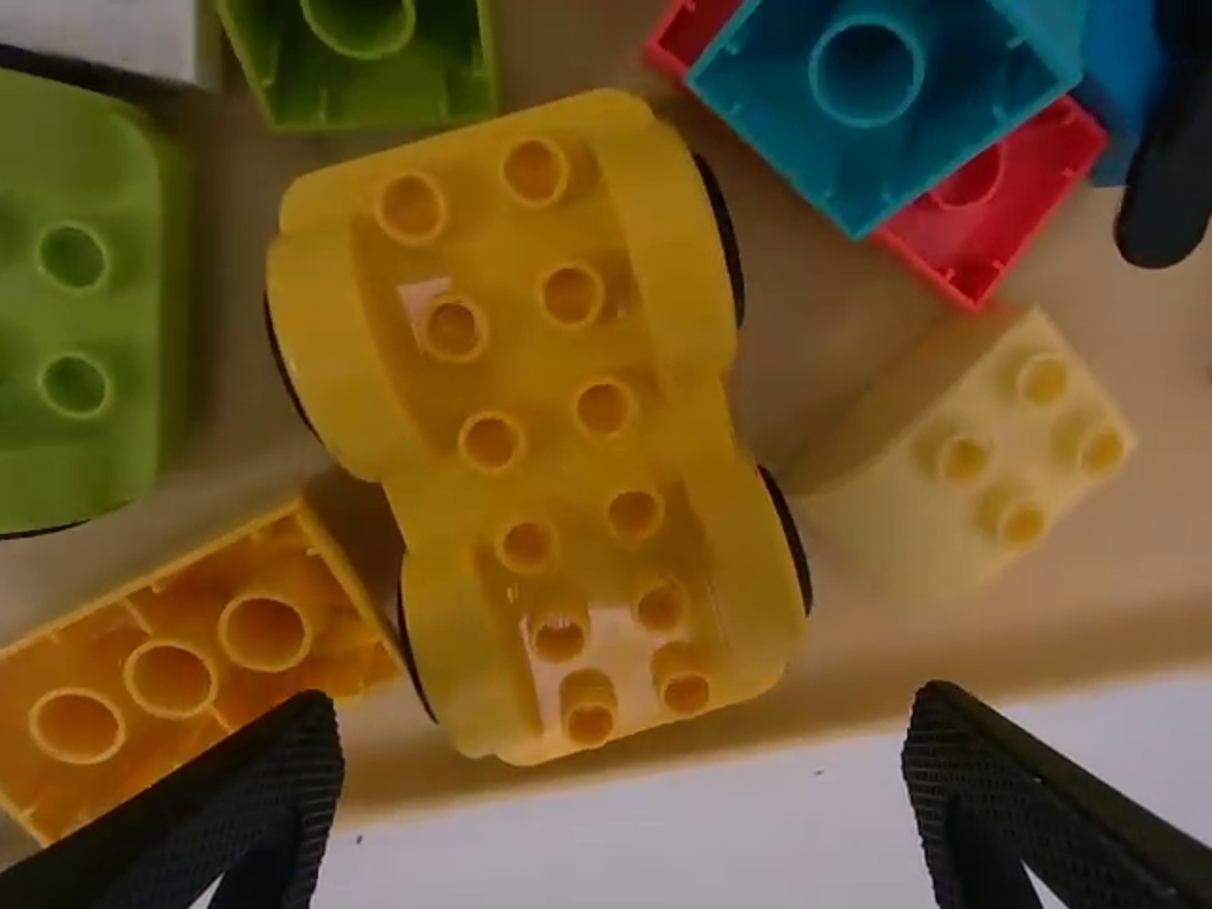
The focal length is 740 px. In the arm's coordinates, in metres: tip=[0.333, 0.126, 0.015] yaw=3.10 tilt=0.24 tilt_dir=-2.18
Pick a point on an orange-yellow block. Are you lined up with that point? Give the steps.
Orange-yellow block: pixel (502, 307)
Spot straight below the gripper: (612, 668)
Gap right in the picture ≈ -0.013 m
Gap up in the picture ≈ 0.052 m
Picture right, in the arm's axes = (cos(yaw), sin(yaw)) = (cos(3.10), sin(3.10)) = (-0.999, 0.042)
Picture up, in the arm's axes = (-sin(yaw), cos(yaw)) = (-0.042, -0.999)
Move = gap right * picture right + gap up * picture up = -0.013 * (-0.999, 0.042) + 0.052 * (-0.042, -0.999) = (0.011, -0.052) m
New position = tip + move = (0.333, 0.126) + (0.011, -0.052) = (0.344, 0.074) m
Length of the move = sqrt(0.011^2 + (-0.052)^2) = 0.053 m
Lined up (within 0.02 m)? 0.053 >= 0.02, so no
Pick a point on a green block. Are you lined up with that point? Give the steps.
Green block: pixel (330, 65)
Spot straight below the gripper: (612, 668)
Gap right in the picture ≈ -0.036 m
Gap up in the picture ≈ 0.085 m
Picture right, in the arm's axes = (cos(yaw), sin(yaw)) = (cos(3.10), sin(3.10)) = (-0.999, 0.042)
Picture up, in the arm's axes = (-sin(yaw), cos(yaw)) = (-0.042, -0.999)
Move = gap right * picture right + gap up * picture up = -0.036 * (-0.999, 0.042) + 0.085 * (-0.042, -0.999) = (0.032, -0.086) m
New position = tip + move = (0.333, 0.126) + (0.032, -0.086) = (0.365, 0.040) m
Length of the move = sqrt(0.032^2 + (-0.086)^2) = 0.092 m
Lined up (within 0.02 m)? 0.092 >= 0.02, so no
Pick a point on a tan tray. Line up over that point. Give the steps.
Tan tray: pixel (1112, 601)
Spot straight below the gripper: (612, 668)
Gap right in the picture ≈ 0.106 m
Gap up in the picture ≈ -0.010 m (measured parallel to the ground, though from here the point appears above the landing spot)
Picture right, in the arm's axes = (cos(yaw), sin(yaw)) = (cos(3.10), sin(3.10)) = (-0.999, 0.042)
Picture up, in the arm's axes = (-sin(yaw), cos(yaw)) = (-0.042, -0.999)
Move = gap right * picture right + gap up * picture up = 0.106 * (-0.999, 0.042) + (-0.010) * (-0.042, -0.999) = (-0.105, 0.014) m
New position = tip + move = (0.333, 0.126) + (-0.105, 0.014) = (0.228, 0.140) m
Length of the move = sqrt((-0.105)^2 + 0.014^2) = 0.106 m
Already lined up (within 0.02 m)? 0.106 >= 0.02, so no
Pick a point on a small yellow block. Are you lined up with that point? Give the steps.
Small yellow block: pixel (953, 468)
Spot straight below the gripper: (612, 668)
Gap right in the picture ≈ 0.056 m
Gap up in the picture ≈ 0.026 m
Picture right, in the arm's axes = (cos(yaw), sin(yaw)) = (cos(3.10), sin(3.10)) = (-0.999, 0.042)
Picture up, in the arm's axes = (-sin(yaw), cos(yaw)) = (-0.042, -0.999)
Move = gap right * picture right + gap up * picture up = 0.056 * (-0.999, 0.042) + 0.026 * (-0.042, -0.999) = (-0.057, -0.024) m
New position = tip + move = (0.333, 0.126) + (-0.057, -0.024) = (0.276, 0.102) m
Length of the move = sqrt((-0.057)^2 + (-0.024)^2) = 0.062 m
Lined up (within 0.02 m)? 0.062 >= 0.02, so no
